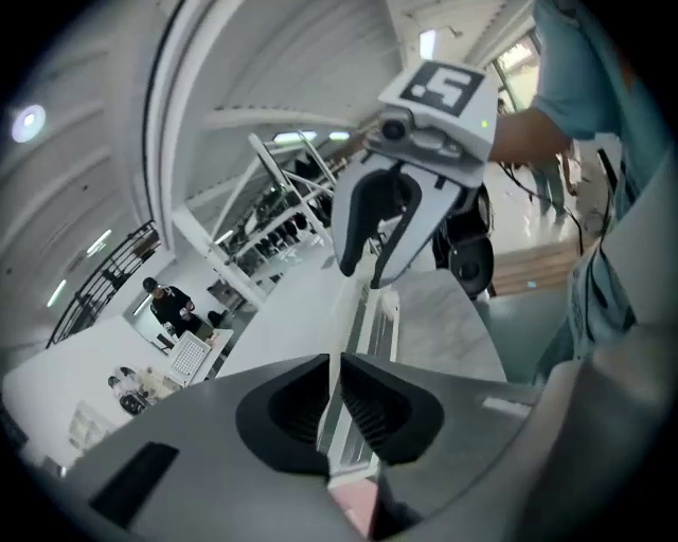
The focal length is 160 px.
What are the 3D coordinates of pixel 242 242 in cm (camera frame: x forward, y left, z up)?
(166.5, 110.7, 34.1)

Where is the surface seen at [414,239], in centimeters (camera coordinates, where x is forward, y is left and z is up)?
(9.9, -5.0, 2.2)

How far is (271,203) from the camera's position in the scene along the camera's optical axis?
126.8 cm

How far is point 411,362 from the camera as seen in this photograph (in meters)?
0.328

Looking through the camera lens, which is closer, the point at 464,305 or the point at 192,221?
the point at 464,305

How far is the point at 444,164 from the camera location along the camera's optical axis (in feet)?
0.286

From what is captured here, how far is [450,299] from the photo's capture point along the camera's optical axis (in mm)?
382

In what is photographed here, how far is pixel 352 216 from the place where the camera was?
124 millimetres

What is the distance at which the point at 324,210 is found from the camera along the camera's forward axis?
1700 millimetres

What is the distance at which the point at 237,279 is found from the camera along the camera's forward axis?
2.412m

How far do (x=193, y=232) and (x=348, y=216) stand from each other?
2.854 metres

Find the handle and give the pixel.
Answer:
(364,317)

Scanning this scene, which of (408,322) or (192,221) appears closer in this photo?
(408,322)

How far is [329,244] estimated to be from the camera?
120.9cm

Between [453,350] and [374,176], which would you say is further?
[453,350]

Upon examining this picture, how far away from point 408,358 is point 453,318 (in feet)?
0.496

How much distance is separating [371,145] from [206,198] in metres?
3.697

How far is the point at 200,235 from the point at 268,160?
1.990 m
